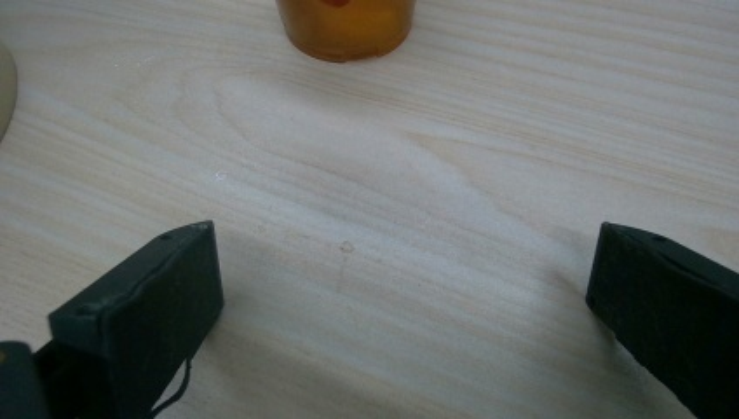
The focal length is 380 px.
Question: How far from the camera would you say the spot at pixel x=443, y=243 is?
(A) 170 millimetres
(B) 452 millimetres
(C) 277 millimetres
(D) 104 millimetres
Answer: D

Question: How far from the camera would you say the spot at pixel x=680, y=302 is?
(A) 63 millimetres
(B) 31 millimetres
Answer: A

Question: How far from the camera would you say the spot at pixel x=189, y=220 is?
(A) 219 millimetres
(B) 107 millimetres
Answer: B

